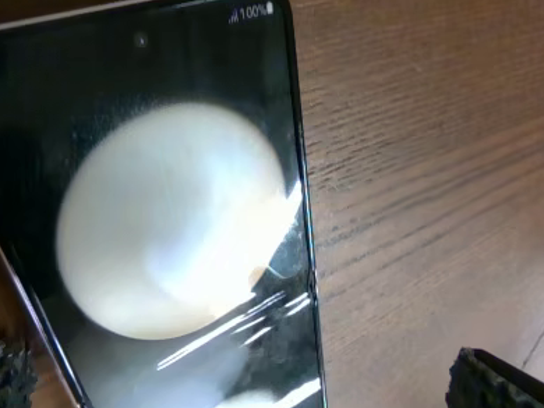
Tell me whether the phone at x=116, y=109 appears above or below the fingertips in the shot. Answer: above
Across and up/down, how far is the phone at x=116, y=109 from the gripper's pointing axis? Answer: left: 2.4 cm, up: 5.2 cm
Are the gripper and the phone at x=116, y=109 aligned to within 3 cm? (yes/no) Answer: no
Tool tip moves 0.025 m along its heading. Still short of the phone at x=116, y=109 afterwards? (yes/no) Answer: no
